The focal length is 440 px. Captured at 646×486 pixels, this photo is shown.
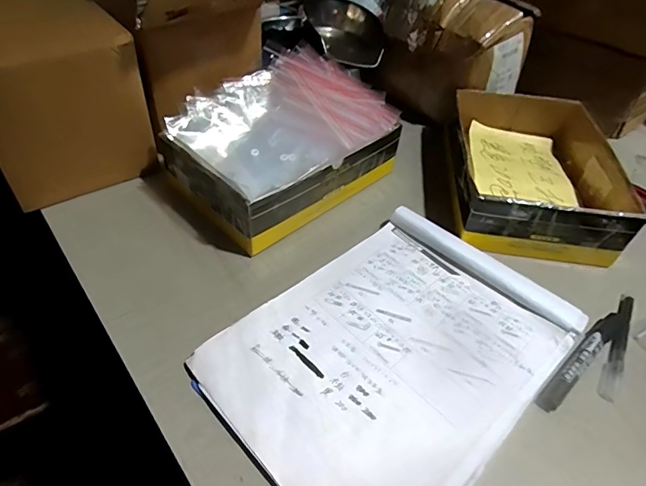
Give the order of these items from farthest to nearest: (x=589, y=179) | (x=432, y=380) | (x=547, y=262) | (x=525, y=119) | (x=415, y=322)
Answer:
(x=525, y=119) > (x=589, y=179) > (x=547, y=262) > (x=415, y=322) > (x=432, y=380)

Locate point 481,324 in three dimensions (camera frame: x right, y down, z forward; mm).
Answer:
(152, 78, 428)

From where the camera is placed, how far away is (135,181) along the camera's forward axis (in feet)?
1.812

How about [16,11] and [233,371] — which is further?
[16,11]

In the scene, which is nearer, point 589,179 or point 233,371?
point 233,371

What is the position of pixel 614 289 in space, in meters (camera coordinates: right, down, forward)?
(0.311, 0.050, 0.482)

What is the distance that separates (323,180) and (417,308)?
0.565 feet

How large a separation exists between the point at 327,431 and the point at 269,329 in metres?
0.104

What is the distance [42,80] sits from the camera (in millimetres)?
413

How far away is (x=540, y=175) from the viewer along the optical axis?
1.912 ft

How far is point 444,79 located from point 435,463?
511mm

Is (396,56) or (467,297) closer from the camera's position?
(467,297)

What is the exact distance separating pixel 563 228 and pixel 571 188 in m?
0.128

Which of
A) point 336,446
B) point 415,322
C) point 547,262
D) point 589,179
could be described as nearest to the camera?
point 336,446

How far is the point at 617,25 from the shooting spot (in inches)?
24.19

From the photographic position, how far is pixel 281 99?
0.571 metres

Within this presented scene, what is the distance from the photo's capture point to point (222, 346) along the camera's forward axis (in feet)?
1.269

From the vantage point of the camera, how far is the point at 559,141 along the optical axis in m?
0.637

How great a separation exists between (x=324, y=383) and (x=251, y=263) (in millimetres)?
163

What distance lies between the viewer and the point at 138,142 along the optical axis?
523 mm

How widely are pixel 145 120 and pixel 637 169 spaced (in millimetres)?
670

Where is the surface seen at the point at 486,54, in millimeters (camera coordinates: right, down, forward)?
(215, -249, 591)

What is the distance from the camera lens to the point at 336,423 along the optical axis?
35.3 cm
